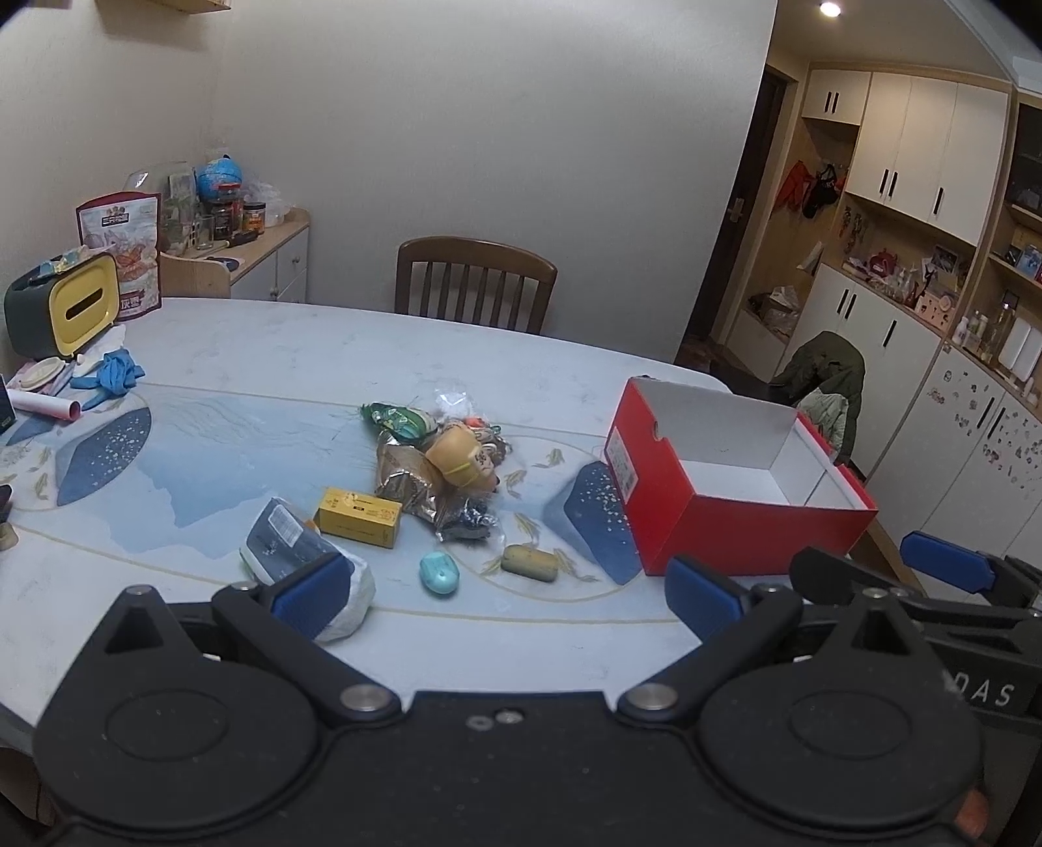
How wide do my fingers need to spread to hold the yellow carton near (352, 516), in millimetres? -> 42 mm
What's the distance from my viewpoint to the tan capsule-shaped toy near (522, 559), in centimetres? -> 42.4 cm
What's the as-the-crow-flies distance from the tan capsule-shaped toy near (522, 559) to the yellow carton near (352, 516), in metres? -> 0.154 m
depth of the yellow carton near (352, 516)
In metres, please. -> 0.401 m
